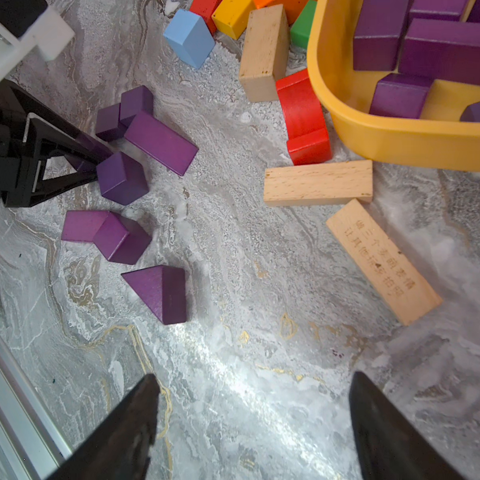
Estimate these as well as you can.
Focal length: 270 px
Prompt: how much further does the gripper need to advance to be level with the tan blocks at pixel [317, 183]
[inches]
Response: 5

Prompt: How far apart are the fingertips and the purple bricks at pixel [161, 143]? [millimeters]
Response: 215

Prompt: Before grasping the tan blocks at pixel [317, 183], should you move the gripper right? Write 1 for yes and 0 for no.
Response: 1

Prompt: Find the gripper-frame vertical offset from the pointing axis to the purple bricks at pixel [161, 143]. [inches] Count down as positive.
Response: -2

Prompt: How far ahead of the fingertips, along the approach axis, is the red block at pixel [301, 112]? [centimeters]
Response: 16

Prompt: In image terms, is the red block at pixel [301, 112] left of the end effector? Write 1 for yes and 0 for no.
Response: 0

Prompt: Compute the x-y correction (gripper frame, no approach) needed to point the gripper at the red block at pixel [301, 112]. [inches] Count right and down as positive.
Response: 1, -3

